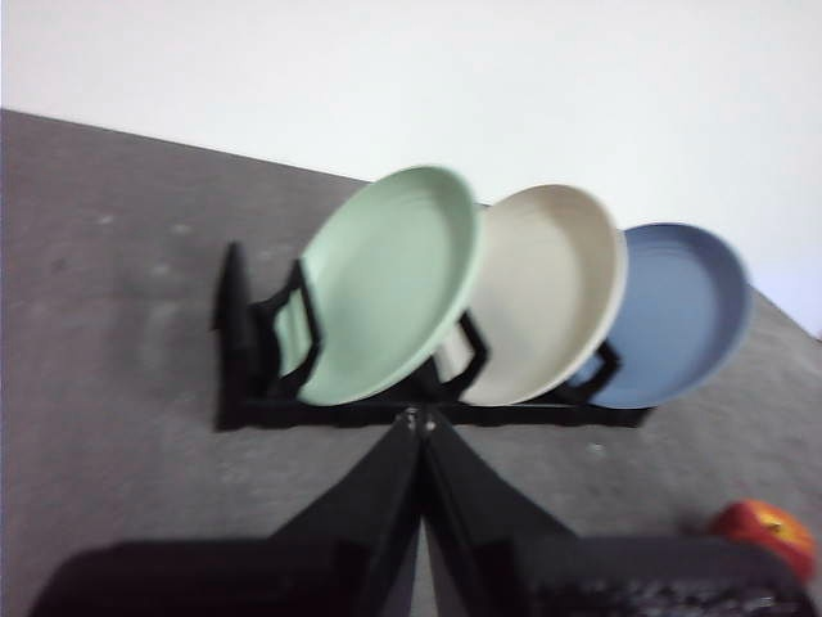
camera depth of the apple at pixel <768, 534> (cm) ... 41.8
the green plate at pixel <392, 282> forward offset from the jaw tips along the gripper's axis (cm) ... 31.2
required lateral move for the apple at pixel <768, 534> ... right
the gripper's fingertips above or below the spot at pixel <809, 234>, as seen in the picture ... below
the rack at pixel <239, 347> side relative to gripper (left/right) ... left
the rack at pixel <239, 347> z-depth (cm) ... 36.6
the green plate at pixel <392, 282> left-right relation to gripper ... left
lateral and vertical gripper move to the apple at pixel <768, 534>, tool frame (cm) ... 24.9 right, 22.5 down
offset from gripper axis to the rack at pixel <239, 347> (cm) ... 11.3 left, 7.9 down
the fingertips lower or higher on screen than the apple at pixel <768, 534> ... higher
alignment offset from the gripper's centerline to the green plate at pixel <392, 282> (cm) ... 2.2 left, 6.6 down
